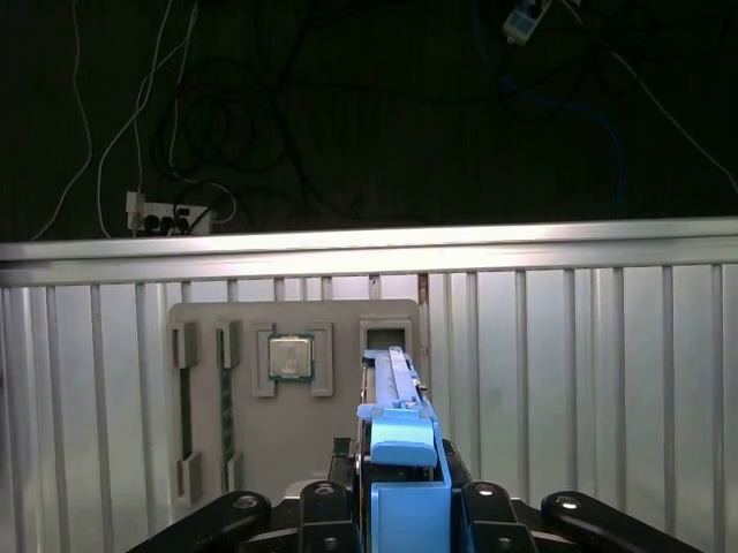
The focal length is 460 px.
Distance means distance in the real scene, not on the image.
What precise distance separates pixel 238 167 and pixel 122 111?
36.1 cm

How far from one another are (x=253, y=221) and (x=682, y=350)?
104.1cm

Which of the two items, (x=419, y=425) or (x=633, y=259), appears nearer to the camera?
(x=419, y=425)

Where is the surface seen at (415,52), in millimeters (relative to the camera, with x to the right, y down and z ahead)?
(122, -601, 1182)

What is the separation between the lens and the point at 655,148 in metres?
1.18

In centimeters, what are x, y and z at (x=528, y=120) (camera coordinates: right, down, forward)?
(41.7, -42.3, 118.2)

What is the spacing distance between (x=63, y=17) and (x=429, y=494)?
5.288 ft

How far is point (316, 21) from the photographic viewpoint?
1188 millimetres

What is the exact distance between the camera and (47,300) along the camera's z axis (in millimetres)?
387

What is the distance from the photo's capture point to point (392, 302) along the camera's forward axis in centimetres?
37.2

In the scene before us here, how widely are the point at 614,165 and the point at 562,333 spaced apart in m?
1.00

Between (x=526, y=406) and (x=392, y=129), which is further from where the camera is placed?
(x=392, y=129)

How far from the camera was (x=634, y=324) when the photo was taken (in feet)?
1.22

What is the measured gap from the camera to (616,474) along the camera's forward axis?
375mm

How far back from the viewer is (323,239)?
0.38 metres

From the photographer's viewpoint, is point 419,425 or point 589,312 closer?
point 419,425

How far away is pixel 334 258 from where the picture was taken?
1.242 feet

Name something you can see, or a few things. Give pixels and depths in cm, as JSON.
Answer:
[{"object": "grey parts tray", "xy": [293, 460], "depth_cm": 37.7}, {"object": "disk", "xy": [404, 439], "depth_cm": 12.8}, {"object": "processor", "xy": [291, 355], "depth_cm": 36.2}]
